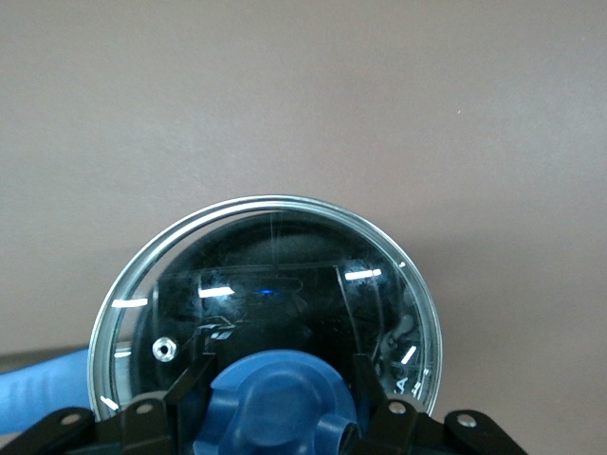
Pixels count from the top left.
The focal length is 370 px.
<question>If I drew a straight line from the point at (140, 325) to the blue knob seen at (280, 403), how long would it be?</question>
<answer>8.0 centimetres</answer>
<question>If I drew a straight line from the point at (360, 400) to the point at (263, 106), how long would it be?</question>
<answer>21.6 centimetres</answer>
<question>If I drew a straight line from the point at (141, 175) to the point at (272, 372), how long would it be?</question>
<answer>19.6 centimetres</answer>
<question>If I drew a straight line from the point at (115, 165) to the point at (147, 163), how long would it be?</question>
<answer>2.3 centimetres</answer>
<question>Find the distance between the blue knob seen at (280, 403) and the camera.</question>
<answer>12.6 centimetres</answer>
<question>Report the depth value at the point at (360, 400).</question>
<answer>12.7 centimetres</answer>
